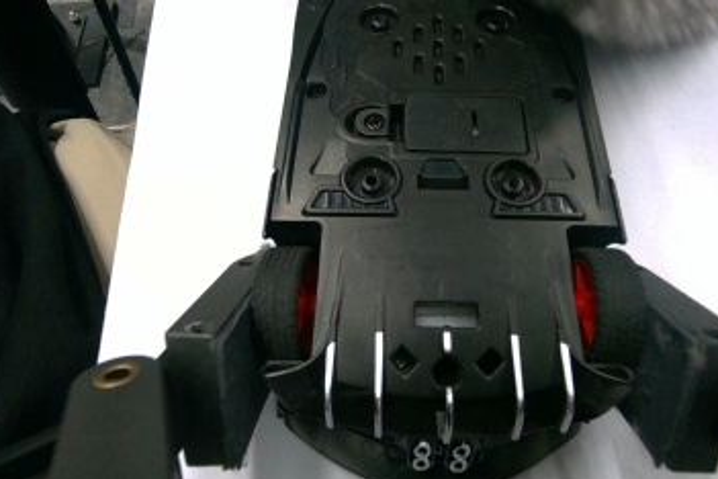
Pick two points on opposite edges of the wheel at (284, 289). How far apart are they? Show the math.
True span ~ 1.9 cm
Opposite edges: (284, 248), (284, 359)
Span in pixels = 359 - 248 = 111 px
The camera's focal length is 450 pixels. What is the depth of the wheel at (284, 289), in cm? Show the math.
Distance = focal length * true span / span in pixels = 450 * 1.9 / 111 = 7.7 cm
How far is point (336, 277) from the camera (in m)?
0.070
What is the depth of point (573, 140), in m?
0.083
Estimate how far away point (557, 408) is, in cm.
6.6
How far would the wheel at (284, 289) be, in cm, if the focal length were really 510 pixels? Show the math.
Distance = focal length * true span / span in pixels = 510 * 1.9 / 111 = 8.7 cm
